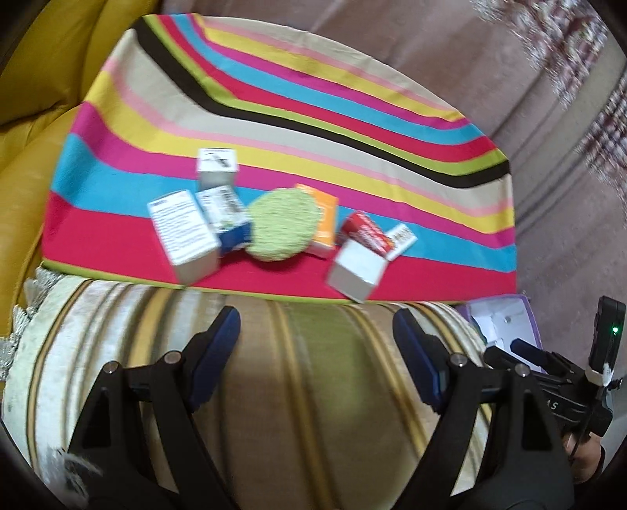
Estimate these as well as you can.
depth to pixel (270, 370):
11.5cm
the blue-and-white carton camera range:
18.4cm
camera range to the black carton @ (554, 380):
Not visible
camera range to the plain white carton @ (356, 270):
21.0cm
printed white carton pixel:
(183, 232)
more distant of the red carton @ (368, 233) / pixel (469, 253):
Pixel (469, 253)
